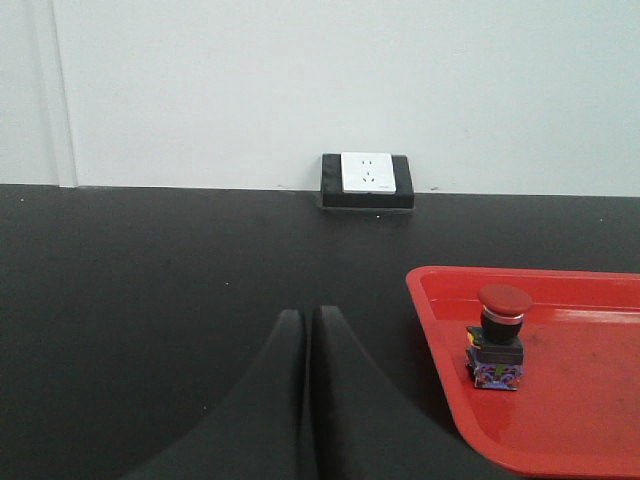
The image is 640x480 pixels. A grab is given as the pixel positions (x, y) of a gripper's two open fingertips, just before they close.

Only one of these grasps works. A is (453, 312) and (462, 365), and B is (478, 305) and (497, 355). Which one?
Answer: B

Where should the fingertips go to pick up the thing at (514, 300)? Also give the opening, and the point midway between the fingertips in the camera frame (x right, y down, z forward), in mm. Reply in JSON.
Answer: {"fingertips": [[463, 311], [536, 351]], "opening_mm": 64, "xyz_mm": [142, 85, 380]}

